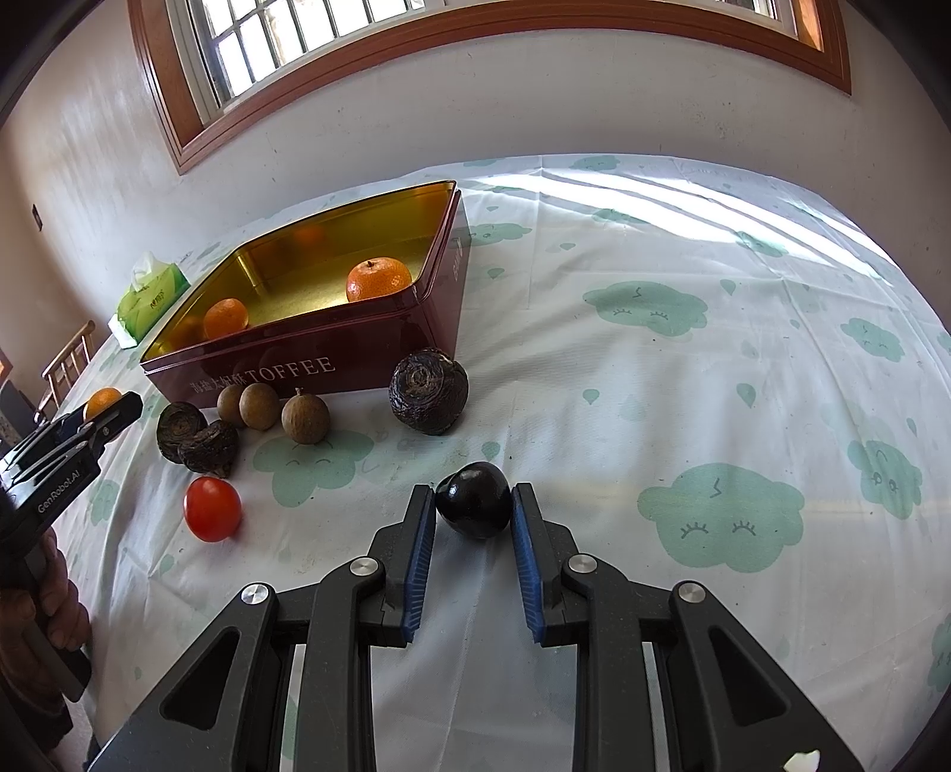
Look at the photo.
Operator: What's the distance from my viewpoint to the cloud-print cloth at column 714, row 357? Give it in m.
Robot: 0.152 m, roughly.
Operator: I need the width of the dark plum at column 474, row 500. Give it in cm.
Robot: Just about 2.3 cm.
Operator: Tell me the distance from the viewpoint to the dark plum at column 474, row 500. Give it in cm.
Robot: That's 10.8 cm.
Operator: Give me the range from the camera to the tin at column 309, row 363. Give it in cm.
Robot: I'd say 17.2 cm.
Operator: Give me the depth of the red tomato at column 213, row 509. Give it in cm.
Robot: Approximately 12.8 cm.
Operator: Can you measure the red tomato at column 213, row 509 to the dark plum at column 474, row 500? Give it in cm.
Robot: The distance is about 11.9 cm.
